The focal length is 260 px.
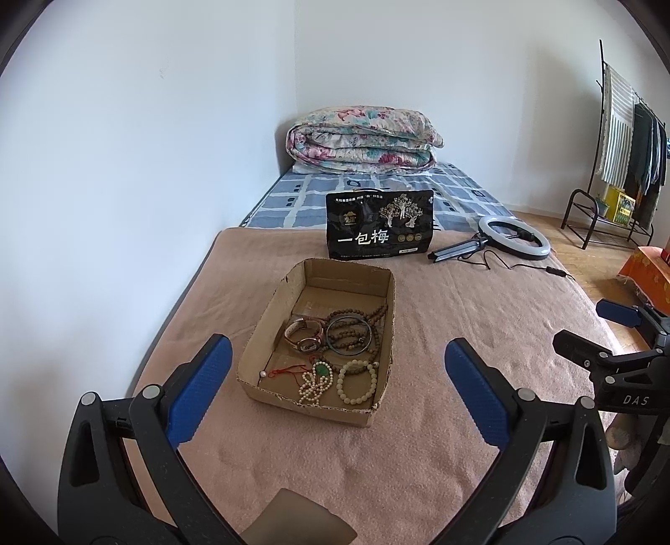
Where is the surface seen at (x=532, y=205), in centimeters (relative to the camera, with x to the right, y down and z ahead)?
(164.6, -48.5, 165.6)

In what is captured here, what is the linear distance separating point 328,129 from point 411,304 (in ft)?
3.018

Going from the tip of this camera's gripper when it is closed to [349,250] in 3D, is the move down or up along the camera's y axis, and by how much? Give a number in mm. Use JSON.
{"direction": "up", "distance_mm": 63}

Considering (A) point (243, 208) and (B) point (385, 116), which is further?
(B) point (385, 116)

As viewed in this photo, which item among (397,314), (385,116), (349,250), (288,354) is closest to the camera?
(288,354)

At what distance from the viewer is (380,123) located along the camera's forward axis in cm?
102.0

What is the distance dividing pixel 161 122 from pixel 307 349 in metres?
0.488

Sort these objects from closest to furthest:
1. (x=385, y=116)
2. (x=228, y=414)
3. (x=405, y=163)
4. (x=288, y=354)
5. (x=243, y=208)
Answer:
(x=228, y=414) → (x=288, y=354) → (x=243, y=208) → (x=385, y=116) → (x=405, y=163)

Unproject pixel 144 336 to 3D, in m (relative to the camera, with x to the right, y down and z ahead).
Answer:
(-0.336, 0.127, 0.348)

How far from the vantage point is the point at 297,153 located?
43.20 inches

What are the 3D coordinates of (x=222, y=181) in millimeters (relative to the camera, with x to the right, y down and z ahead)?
(-313, -228, 641)

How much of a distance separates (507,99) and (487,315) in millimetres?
1743

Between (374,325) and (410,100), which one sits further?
(410,100)

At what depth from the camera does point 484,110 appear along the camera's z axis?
1317 millimetres

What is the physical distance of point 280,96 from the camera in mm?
1063

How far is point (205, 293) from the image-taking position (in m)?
0.464

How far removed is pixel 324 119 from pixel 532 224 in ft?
5.461

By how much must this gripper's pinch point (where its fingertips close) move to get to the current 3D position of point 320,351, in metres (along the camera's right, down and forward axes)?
(-0.021, 0.092, 0.227)

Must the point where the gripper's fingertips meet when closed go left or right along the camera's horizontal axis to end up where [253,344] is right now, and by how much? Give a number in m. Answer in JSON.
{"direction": "left", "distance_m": 0.108}

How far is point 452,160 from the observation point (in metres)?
1.559

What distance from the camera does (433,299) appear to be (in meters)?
0.457

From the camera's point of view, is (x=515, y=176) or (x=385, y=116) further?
(x=515, y=176)

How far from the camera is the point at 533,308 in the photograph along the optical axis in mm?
418

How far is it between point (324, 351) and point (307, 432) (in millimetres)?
126

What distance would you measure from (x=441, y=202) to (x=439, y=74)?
1054 mm

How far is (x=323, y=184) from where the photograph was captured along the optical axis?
1.041 metres

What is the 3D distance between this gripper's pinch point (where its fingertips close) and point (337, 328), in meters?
0.278
